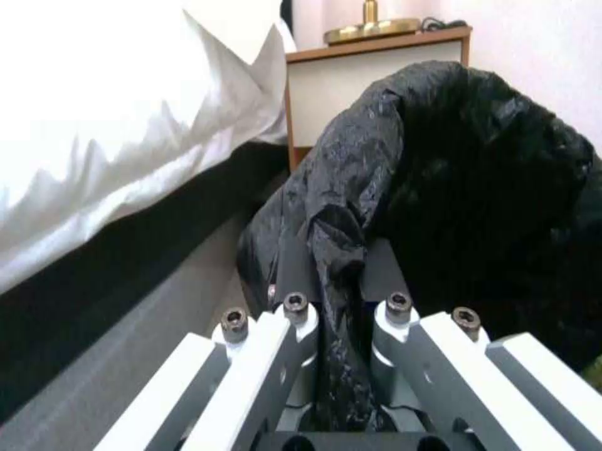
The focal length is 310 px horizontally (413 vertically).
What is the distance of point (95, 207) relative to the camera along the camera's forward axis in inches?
13.19

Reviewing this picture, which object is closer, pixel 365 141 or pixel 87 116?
pixel 365 141

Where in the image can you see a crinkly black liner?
[477,188]

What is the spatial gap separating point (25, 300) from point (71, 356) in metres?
0.09

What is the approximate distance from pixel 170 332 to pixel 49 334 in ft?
0.70

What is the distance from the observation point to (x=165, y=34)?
16.64 inches

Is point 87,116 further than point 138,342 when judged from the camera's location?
No

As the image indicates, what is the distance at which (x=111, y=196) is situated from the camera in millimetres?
353

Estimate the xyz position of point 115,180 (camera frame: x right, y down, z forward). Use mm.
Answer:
(-216, -42, 353)

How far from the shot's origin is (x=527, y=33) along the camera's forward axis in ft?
2.62

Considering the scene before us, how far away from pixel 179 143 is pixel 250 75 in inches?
7.99

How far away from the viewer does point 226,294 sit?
0.80 meters

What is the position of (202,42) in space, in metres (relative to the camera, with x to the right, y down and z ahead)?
(-0.156, -0.218, 0.478)

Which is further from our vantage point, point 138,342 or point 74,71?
point 138,342

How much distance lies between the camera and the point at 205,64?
48.0 cm

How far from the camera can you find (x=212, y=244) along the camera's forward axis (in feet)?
2.31

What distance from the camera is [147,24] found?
0.40 m

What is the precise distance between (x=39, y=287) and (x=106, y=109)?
156 millimetres
